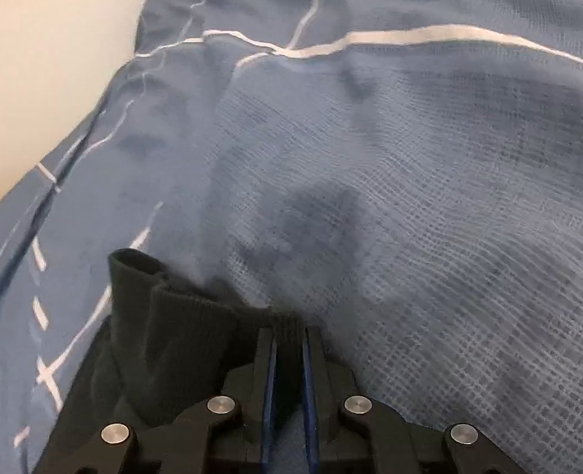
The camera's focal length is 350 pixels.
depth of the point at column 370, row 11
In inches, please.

Looks like 6.9 inches.

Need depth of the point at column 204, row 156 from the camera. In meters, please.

0.205 meters or so.

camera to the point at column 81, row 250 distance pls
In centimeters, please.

27.4 centimeters.

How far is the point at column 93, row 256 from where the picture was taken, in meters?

About 0.259 meters.

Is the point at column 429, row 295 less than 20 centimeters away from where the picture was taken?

yes

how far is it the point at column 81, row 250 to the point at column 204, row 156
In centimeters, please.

About 16.3 centimeters, straight-line.

